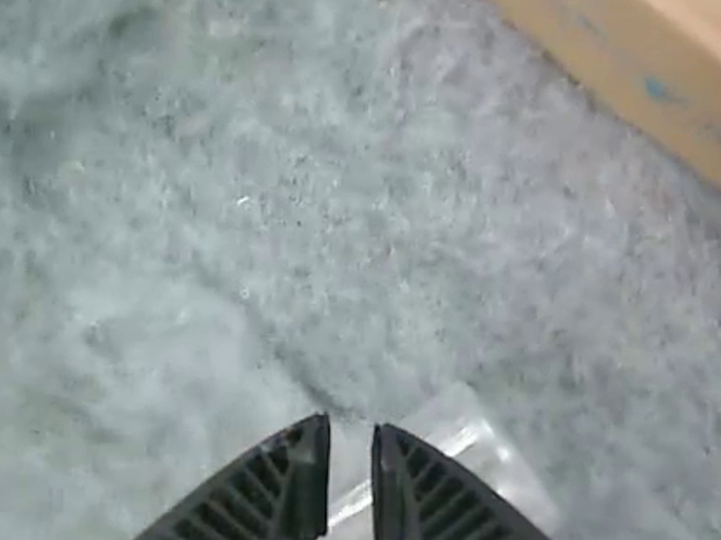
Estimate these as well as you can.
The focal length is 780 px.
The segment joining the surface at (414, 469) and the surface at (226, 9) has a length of 6 in.
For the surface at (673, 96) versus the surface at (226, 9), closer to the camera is the surface at (673, 96).
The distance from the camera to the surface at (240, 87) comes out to 8 in.
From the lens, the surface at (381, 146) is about 8 in away.
